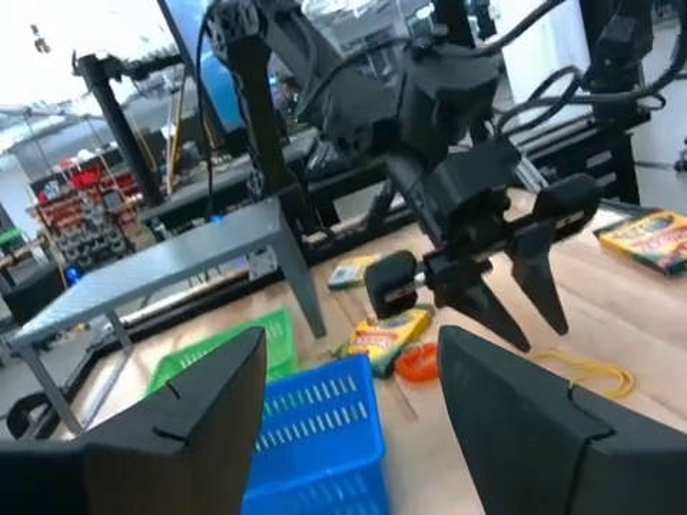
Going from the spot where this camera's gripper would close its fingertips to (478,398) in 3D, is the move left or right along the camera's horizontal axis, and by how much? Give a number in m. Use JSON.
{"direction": "right", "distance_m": 0.022}

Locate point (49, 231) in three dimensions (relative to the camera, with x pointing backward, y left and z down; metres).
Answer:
(-4.043, 2.688, -0.242)

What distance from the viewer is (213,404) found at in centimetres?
6.6

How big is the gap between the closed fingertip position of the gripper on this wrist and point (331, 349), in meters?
0.395

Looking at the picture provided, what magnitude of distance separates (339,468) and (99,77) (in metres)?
1.121

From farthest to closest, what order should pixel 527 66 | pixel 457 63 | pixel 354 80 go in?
pixel 527 66 > pixel 354 80 > pixel 457 63

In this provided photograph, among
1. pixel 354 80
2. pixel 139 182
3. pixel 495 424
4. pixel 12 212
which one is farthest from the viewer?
pixel 12 212

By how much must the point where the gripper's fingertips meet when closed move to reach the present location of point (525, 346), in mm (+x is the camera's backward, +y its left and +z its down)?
(-217, -122, 42)

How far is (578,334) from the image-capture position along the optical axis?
0.379 m

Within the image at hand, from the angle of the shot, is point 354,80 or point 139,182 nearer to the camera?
point 354,80

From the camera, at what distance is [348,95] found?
43.7cm

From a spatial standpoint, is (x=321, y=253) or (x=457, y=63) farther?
(x=321, y=253)

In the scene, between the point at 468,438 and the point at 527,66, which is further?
the point at 527,66

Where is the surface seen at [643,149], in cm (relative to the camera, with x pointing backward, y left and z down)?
(-315.2, -195.7, -70.7)

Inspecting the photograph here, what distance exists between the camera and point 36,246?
4005 mm

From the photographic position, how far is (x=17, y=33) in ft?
11.919

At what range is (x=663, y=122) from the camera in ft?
10.575

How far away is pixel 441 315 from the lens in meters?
0.478

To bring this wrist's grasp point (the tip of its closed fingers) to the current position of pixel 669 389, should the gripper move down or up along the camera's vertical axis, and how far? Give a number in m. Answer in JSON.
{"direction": "down", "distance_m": 0.063}

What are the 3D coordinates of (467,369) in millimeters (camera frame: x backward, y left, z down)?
(-92, -24, 22)

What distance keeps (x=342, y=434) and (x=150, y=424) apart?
0.322 m

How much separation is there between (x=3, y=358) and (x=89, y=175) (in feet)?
5.727

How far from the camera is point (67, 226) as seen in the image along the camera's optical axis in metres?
4.095

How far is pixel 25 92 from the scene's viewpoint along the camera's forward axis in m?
3.784

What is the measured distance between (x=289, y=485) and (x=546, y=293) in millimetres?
213

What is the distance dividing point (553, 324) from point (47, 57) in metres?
4.667

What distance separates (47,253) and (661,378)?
15.602 ft
